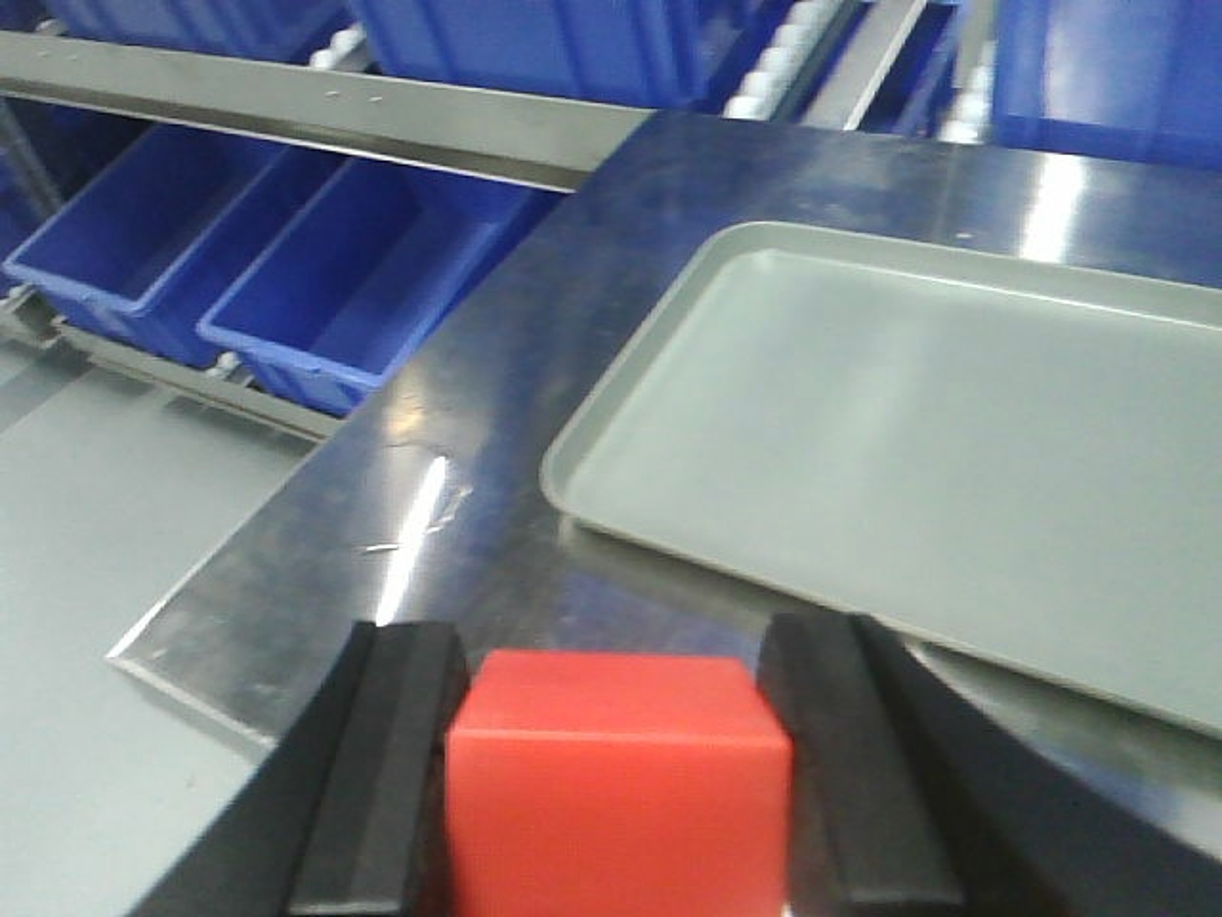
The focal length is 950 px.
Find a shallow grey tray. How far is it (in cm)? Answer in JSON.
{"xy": [951, 444], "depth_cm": 41.8}
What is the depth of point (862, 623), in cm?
10.9
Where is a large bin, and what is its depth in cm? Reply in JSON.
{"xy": [371, 266], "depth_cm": 125.5}
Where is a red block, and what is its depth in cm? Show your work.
Pixel: (617, 784)
Endpoints: (447, 784), (789, 784)
Apparent size = 789 - 447 = 342 px
Actual size ~ 3.3 cm
Depth = focal length * actual size / apparent size = 950 * 3.3 / 342 = 9.2 cm
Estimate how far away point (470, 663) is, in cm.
37.6
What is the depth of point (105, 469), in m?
1.552
